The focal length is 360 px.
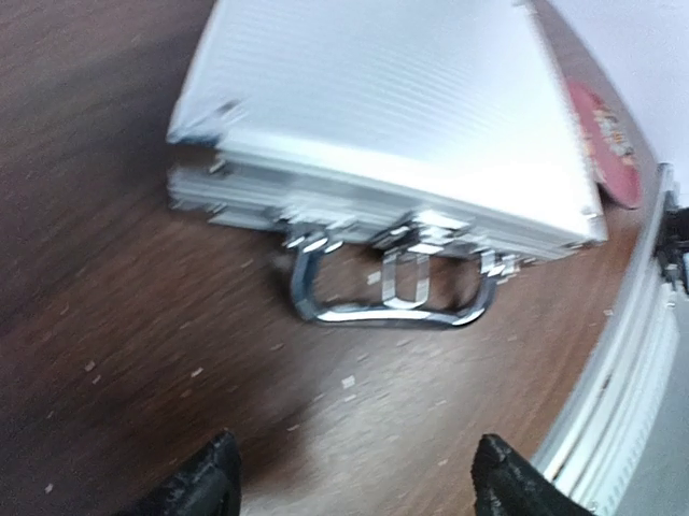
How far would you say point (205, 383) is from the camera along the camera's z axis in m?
0.13

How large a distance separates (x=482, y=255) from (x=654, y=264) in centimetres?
33.9

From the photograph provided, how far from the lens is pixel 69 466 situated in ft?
0.33

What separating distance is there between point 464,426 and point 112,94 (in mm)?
250

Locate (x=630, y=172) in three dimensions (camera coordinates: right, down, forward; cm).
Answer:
(32.2, -11.2, 32.8)

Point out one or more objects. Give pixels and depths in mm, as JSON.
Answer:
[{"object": "chrome handle", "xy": [388, 306], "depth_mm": 164}]

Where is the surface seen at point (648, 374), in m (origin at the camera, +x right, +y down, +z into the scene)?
(0.302, 0.108, 0.275)

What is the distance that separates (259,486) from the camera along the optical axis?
0.13 m

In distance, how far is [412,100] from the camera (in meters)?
0.13

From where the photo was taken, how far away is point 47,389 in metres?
0.10

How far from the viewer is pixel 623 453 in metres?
0.23

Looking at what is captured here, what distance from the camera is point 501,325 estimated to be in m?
0.20

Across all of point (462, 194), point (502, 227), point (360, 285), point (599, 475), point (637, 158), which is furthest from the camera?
point (637, 158)

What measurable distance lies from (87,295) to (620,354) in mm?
379

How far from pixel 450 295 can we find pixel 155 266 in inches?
5.72

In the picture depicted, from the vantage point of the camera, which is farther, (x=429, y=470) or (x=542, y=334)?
(x=542, y=334)

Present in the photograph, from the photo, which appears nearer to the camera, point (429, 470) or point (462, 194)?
point (462, 194)

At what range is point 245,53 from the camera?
0.336ft
